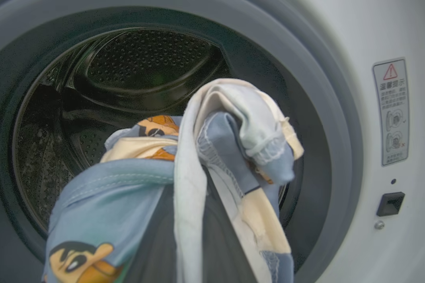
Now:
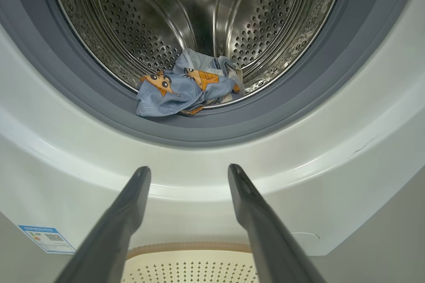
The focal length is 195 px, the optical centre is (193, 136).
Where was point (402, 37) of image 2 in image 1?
[354, 239]
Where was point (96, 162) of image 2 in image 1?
out of view
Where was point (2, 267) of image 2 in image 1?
out of view
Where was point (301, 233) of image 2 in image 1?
out of view
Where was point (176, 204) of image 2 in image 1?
out of view
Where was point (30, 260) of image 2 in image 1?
out of view
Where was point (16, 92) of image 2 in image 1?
out of view
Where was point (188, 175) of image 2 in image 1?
out of view
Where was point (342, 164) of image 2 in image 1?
out of view
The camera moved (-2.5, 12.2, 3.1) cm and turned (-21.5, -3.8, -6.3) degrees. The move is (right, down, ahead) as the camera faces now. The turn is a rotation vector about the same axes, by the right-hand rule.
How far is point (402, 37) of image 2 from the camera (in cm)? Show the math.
Match in image 1: (354, 239)
Lens distortion: too large to triangulate
Depth by eye ≈ 14.8 cm
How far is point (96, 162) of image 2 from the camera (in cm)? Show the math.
Match in image 1: out of view, so can't triangulate
Depth by eye ≈ 23.3 cm
